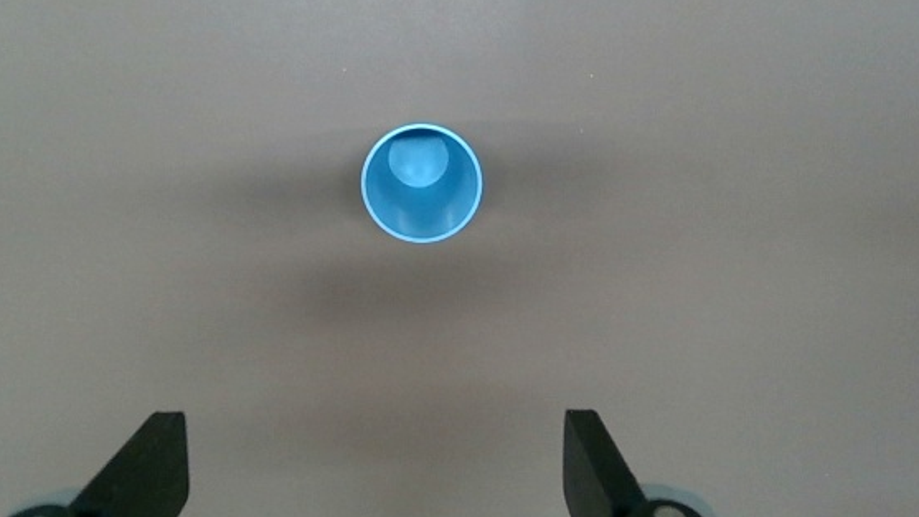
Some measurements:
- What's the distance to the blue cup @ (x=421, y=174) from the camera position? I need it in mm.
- 518 mm.
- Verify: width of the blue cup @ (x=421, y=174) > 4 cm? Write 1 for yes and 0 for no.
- 1
